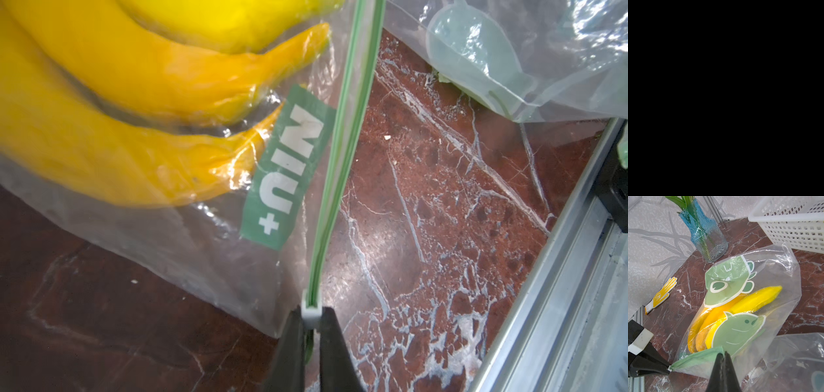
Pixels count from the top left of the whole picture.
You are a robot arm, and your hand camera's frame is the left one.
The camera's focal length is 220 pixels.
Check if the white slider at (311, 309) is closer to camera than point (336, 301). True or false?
true
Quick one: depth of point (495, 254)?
I'd estimate 16.2 centimetres.
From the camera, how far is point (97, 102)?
Depth: 8.2 centimetres.
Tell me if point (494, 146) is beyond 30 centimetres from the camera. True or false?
false
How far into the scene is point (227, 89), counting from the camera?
Its depth is about 8.8 centimetres.
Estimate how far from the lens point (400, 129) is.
Looks like 15.5 centimetres.
